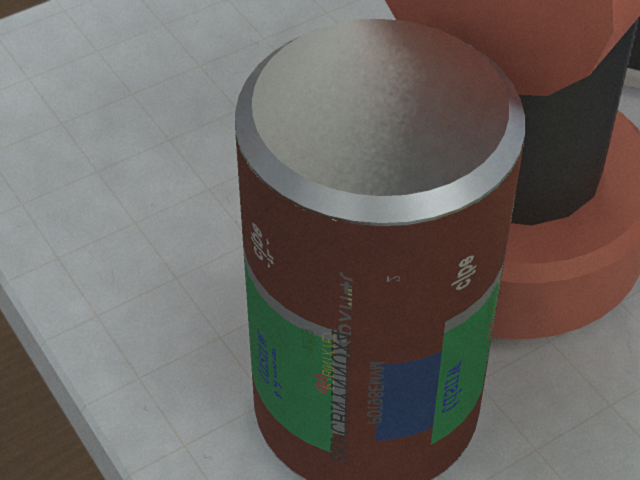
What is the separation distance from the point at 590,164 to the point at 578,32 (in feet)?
0.256

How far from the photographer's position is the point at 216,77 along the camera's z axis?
483 mm

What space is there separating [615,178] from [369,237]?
144 millimetres

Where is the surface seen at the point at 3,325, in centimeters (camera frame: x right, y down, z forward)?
(-32.2, 8.7, 133.8)

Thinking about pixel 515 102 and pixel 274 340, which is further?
pixel 274 340

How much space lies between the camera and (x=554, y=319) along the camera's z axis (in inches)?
15.51

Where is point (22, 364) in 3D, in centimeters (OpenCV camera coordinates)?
(-29.5, 12.4, 130.6)

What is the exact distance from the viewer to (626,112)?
470 mm

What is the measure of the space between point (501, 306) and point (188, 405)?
0.097 metres

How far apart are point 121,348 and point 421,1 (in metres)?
0.145

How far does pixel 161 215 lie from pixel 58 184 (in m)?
0.039

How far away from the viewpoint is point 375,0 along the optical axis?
512 mm

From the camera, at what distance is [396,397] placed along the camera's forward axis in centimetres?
32.8

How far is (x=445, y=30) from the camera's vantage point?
0.334 meters

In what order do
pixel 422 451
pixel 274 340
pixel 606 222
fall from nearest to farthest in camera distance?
pixel 274 340 < pixel 422 451 < pixel 606 222

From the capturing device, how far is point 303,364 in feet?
1.067

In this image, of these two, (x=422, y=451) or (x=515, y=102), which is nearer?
(x=515, y=102)

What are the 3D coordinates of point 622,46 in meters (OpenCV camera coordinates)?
(0.080, -0.051, 0.348)

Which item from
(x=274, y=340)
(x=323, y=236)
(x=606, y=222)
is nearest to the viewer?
(x=323, y=236)

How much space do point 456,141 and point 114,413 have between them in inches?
5.99

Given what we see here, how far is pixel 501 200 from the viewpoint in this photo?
0.961ft

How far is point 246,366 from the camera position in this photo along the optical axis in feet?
1.305

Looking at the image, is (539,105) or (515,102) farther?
(539,105)
